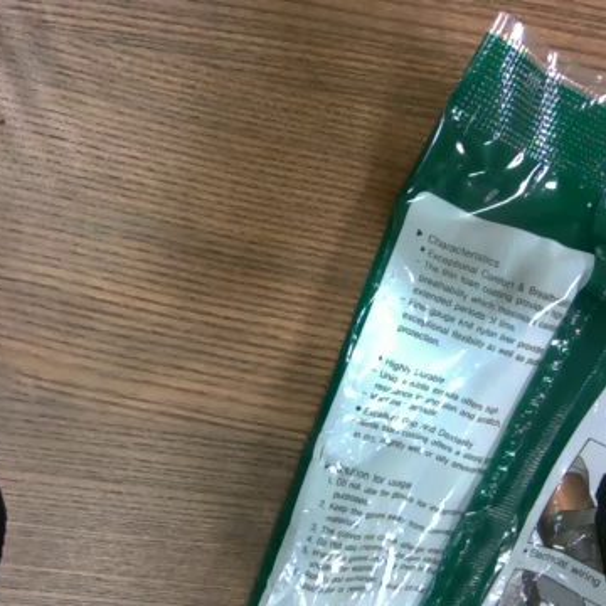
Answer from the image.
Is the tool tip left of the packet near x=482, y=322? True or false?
True.
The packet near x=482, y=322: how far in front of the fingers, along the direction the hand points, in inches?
Looks like 2.4 inches.
